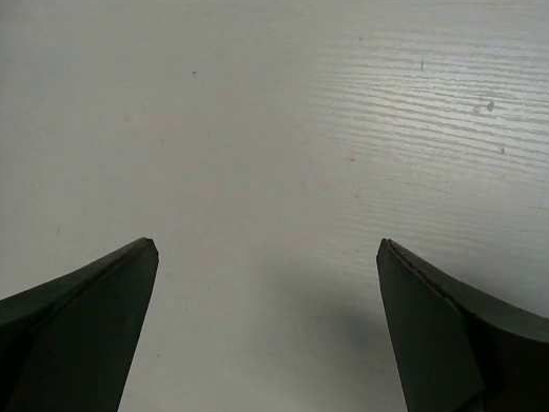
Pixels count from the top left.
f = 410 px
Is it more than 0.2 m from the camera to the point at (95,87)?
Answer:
yes
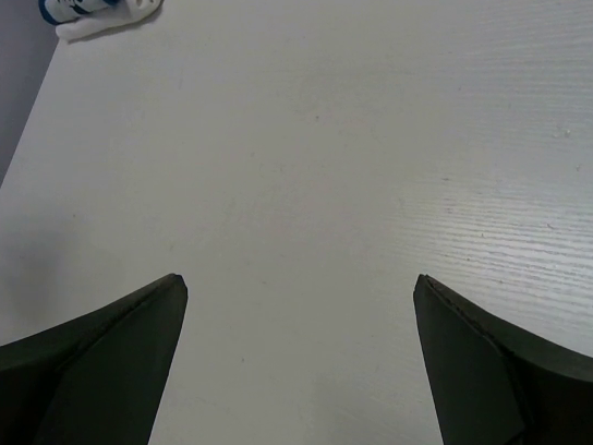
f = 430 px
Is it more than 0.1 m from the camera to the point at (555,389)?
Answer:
no
